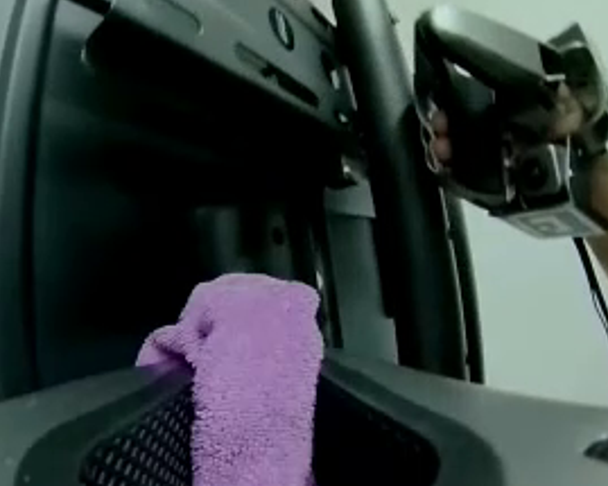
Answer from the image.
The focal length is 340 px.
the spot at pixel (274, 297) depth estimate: 9.3 cm
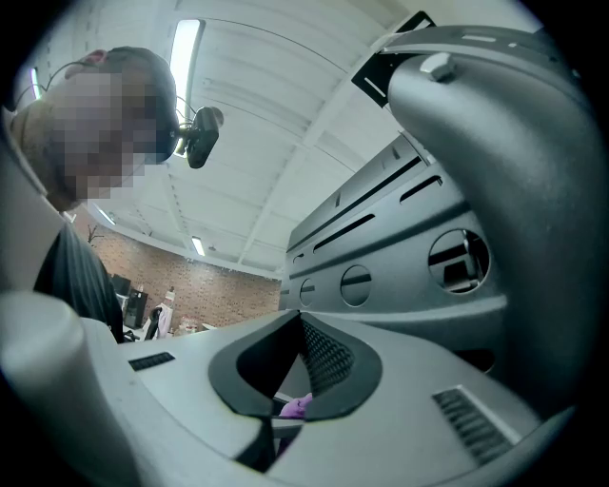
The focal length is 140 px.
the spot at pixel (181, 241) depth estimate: 320.4 cm
